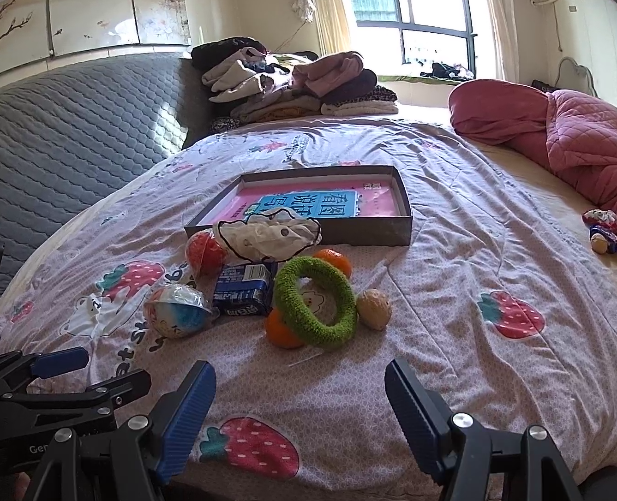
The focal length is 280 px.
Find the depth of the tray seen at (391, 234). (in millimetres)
327 mm
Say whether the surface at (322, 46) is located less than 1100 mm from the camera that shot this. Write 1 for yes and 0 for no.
0
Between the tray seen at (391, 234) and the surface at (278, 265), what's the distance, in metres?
0.137 m
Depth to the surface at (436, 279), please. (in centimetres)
26.3 cm
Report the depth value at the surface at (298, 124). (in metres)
1.044 m
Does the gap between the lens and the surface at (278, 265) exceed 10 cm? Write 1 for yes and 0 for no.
1
